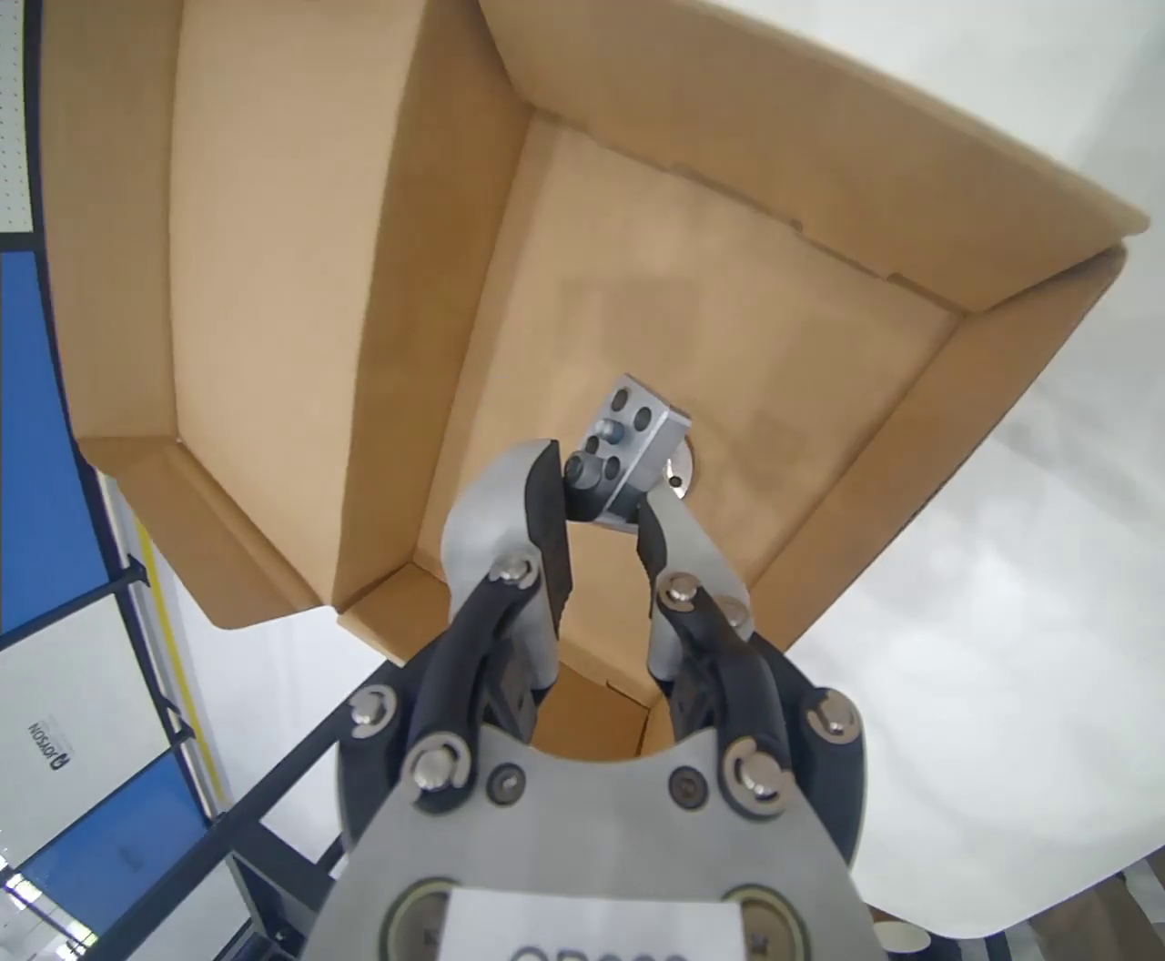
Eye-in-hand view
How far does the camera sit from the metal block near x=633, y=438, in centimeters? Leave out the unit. 12.3
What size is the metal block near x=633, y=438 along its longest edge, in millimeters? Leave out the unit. 41
